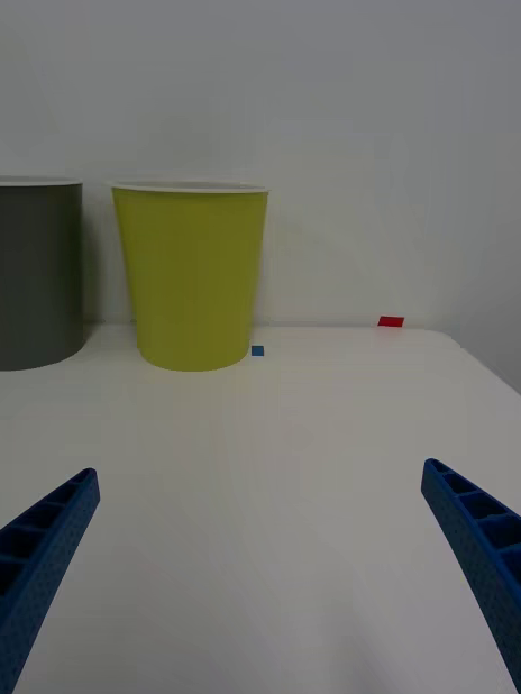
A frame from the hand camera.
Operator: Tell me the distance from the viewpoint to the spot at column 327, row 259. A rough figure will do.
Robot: Around 0.72m
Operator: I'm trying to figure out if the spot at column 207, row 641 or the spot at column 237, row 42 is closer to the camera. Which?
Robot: The spot at column 207, row 641
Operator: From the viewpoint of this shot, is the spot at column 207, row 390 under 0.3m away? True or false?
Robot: False
